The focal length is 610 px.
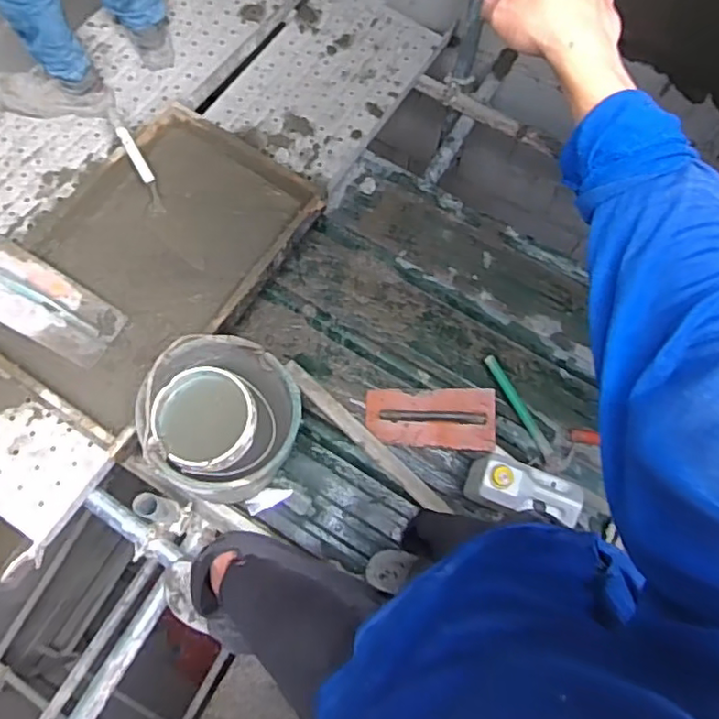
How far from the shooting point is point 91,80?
1540mm

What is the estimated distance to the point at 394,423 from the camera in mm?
1551

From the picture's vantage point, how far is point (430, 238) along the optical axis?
170.8cm

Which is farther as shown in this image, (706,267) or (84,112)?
(84,112)

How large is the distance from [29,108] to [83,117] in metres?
0.14

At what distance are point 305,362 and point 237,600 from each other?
0.83 meters

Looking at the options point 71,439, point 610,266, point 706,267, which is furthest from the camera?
point 71,439

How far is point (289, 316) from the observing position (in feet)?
5.34

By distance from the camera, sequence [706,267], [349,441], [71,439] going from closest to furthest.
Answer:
[706,267] < [71,439] < [349,441]

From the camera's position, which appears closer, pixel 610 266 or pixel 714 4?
pixel 610 266

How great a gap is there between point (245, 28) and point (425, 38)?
1.774 ft

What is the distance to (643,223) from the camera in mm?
385

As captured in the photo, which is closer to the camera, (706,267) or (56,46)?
(706,267)

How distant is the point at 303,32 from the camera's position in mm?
1795

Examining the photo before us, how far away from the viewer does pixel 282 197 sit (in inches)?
60.27

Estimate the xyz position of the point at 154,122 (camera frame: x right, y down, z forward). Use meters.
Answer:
(-0.528, -0.611, 1.547)

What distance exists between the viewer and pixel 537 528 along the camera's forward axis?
0.66 metres

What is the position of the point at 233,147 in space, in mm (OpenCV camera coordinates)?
(-322, -541, 1536)

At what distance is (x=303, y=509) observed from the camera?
1.50 meters

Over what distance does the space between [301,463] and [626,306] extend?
121.0 cm

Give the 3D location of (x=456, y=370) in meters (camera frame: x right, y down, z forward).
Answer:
(0.254, 0.028, 1.614)

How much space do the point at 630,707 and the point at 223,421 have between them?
1.08 metres

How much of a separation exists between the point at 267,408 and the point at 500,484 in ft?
1.67
